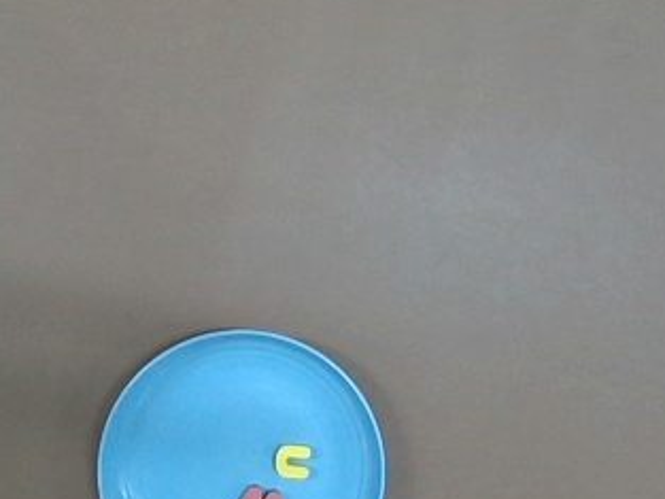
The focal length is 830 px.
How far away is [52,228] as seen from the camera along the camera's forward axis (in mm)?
586

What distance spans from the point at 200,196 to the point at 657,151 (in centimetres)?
32.8

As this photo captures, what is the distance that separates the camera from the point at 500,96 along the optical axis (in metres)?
0.588

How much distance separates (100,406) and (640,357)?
0.387 m

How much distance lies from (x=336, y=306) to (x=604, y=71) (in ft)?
0.836

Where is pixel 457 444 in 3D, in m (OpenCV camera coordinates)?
(0.089, 0.140, 0.586)

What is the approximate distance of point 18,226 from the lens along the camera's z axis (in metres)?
0.586

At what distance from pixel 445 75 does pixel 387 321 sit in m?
0.180

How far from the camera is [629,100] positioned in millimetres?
588

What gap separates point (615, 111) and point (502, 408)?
227 millimetres

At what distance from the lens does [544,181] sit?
588 mm

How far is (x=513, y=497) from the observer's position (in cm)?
58.5

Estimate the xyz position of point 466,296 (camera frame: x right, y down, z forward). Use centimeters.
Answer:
(9.5, 3.3, 58.7)

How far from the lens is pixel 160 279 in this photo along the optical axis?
0.586 meters

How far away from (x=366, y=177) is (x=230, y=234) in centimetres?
10.5

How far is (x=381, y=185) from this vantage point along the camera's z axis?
0.587 m

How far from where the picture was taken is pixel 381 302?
0.587 metres

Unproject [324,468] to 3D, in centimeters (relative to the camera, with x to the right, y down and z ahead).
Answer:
(-0.6, 15.4, 57.8)
